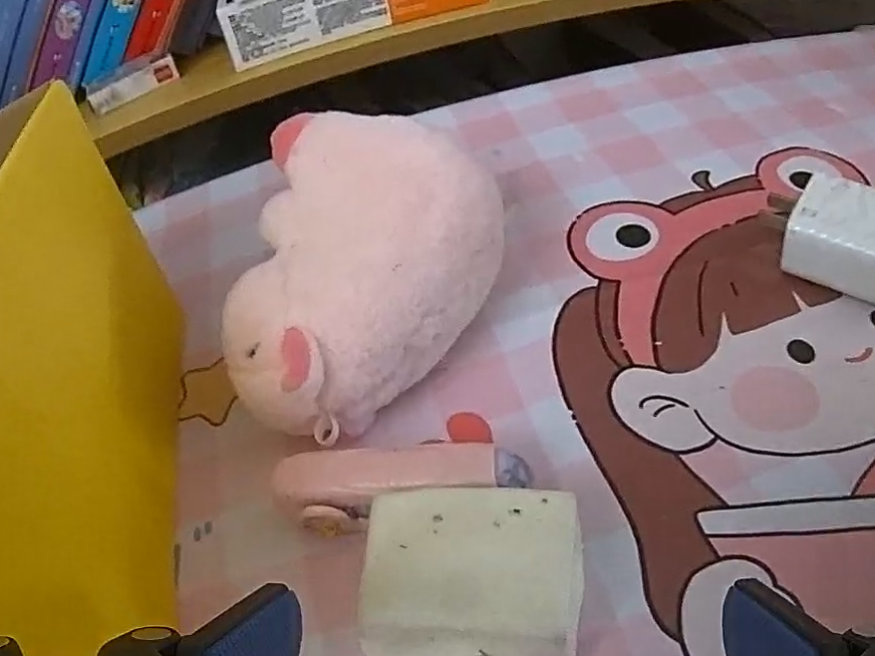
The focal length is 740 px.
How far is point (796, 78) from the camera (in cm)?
35.5
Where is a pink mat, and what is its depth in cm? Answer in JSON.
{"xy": [714, 124], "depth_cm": 33.1}
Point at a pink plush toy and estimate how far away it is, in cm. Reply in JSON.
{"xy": [365, 283], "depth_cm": 20.6}
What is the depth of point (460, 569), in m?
0.17
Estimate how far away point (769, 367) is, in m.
0.24
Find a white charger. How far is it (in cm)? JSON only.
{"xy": [858, 243], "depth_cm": 23.2}
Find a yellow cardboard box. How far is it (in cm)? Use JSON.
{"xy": [26, 363], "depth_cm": 15.6}
